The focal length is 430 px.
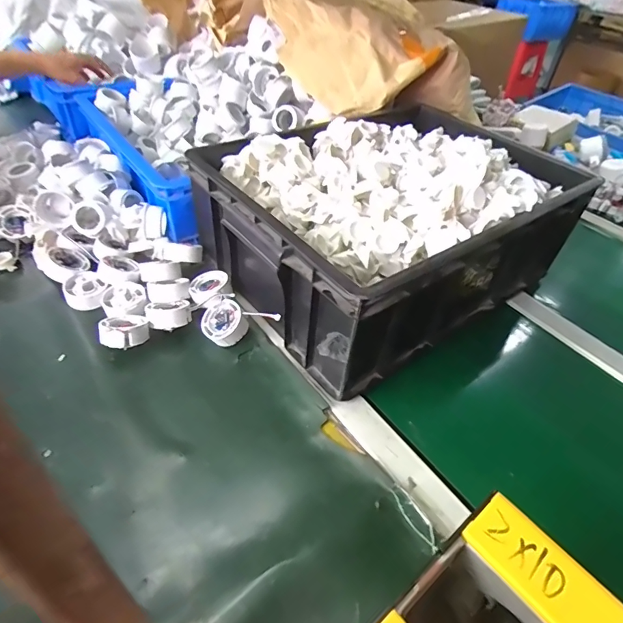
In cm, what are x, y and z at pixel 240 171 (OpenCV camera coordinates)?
(-9.4, -18.3, 56.3)

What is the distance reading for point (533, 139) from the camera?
3.420 ft

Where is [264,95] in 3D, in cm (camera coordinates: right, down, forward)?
(-8.5, -38.5, 76.6)

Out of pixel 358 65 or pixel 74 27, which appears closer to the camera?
pixel 358 65

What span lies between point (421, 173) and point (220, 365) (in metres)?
0.355

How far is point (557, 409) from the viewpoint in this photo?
0.531 metres

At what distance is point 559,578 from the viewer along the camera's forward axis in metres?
0.240

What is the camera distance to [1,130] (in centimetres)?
104.3

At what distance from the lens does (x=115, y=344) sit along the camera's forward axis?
0.503 meters

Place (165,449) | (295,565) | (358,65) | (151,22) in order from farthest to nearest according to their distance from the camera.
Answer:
(151,22) → (358,65) → (165,449) → (295,565)

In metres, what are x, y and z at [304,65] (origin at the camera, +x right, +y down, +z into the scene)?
(-0.012, -0.428, 0.745)

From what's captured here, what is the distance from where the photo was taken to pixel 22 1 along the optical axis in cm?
111.8

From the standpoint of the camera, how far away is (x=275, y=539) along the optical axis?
38.8 centimetres

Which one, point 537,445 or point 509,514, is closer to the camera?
point 509,514

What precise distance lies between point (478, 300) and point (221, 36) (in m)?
0.731

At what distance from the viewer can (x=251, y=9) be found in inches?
30.39

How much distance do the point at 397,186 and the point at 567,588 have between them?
1.517 ft

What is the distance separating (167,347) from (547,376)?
48.6 centimetres

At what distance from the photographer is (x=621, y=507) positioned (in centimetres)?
47.4

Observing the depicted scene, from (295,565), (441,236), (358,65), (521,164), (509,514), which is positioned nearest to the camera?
(509,514)

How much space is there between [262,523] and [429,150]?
1.667 feet

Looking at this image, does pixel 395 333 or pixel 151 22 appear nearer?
pixel 395 333

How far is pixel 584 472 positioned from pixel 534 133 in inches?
33.57
